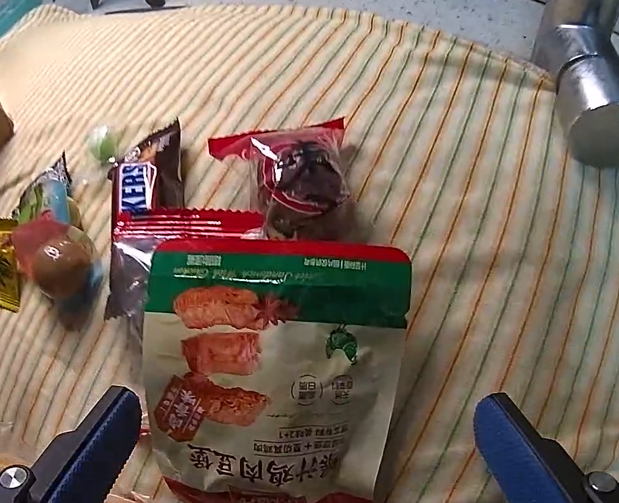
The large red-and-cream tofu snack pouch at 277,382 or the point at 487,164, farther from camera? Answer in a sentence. Of the large red-and-cream tofu snack pouch at 277,382 and the point at 487,164, the one with the larger depth is the point at 487,164.
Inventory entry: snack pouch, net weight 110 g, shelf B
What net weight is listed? The listed net weight is 110 g.
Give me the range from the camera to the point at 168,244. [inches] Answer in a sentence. The estimated depth of the point at 168,244 from the camera is 4.7 inches.
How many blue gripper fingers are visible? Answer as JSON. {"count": 2}
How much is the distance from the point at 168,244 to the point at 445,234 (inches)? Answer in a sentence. A string stretched from the point at 168,244 to the point at 445,234 would measure 3.8 inches.
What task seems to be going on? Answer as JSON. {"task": "picking up packaged snacks with a gripper"}
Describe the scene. Several packaged snacks and sweets lie on a striped cloth. A large pouch with a green band and Chinese text sits in front, with smaller wrapped items behind it and to the left. Two gripper fingers reach in from the bottom corners.
